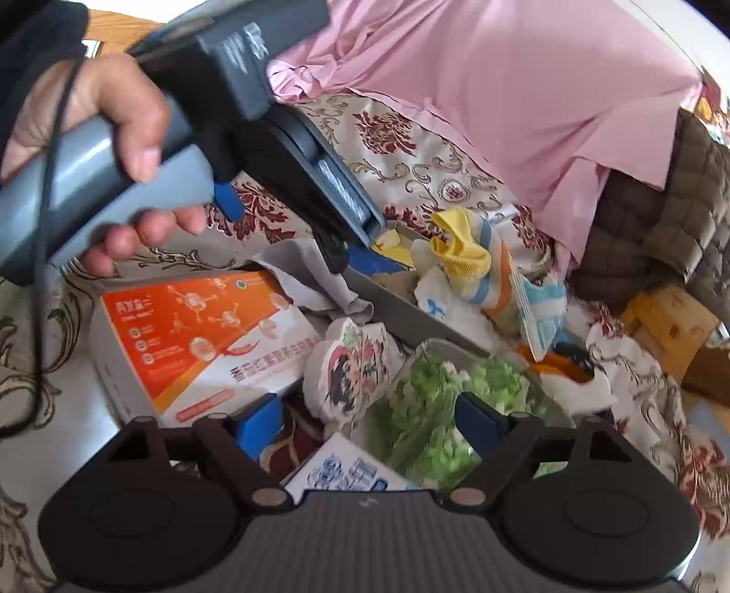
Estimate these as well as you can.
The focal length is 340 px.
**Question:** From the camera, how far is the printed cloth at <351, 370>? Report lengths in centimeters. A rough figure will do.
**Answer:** Approximately 21 cm.

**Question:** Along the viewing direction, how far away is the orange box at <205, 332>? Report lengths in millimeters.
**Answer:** The camera is 151 mm from the orange box at <205, 332>.

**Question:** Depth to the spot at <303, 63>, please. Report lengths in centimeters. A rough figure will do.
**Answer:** That's 87 cm.

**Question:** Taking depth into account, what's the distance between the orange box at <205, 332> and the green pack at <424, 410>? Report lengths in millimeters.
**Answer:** 132 mm

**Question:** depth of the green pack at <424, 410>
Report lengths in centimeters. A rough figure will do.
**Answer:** It's 20 cm away.

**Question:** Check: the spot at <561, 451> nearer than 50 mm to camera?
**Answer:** no

